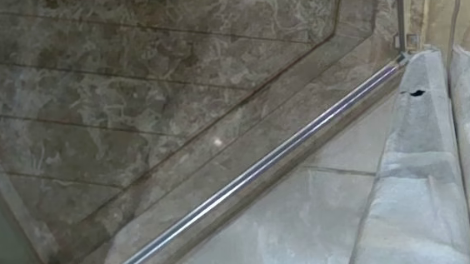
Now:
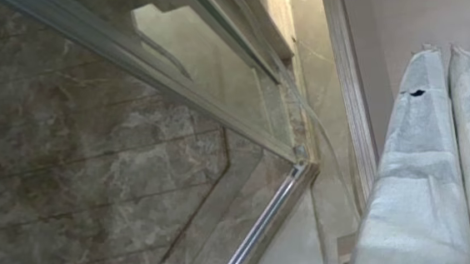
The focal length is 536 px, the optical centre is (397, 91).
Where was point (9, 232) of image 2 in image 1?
[107, 29]
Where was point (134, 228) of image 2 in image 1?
[224, 63]
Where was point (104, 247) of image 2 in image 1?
[190, 72]
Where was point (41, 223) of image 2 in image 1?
[138, 29]
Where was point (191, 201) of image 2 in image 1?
[287, 56]
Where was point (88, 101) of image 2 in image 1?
out of view
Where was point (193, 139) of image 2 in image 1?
out of view
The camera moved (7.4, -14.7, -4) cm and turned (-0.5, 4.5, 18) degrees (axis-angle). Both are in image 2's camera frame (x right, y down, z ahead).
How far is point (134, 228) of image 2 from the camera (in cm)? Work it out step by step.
Match in image 1: (224, 63)
Lens distortion: small
With the camera's turn undone = (224, 63) rotated by (0.5, -4.5, -18) degrees = (176, 121)
Parallax in y = 121 - 228 = -107 px
Pixels from centre = 121 - 91 = 30 px
Depth = (focal length * move down - pixels from centre * move ahead) / parallax = (536 * (-14.7) - 30 * (-4)) / (-107) = (-7879.2 - (-120)) / (-107) = -7759.2 / (-107) = 72.5 cm
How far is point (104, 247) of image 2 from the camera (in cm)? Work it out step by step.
Match in image 1: (190, 72)
Lens distortion: small
With the camera's turn undone = (190, 72) rotated by (0.5, -4.5, -18) degrees = (144, 140)
Parallax in y = 140 - 247 = -107 px
Pixels from centre = 140 - 91 = 49 px
Depth = (focal length * move down - pixels from centre * move ahead) / parallax = (536 * (-14.7) - 49 * (-4)) / (-107) = (-7879.2 - (-196)) / (-107) = -7683.2 / (-107) = 71.8 cm
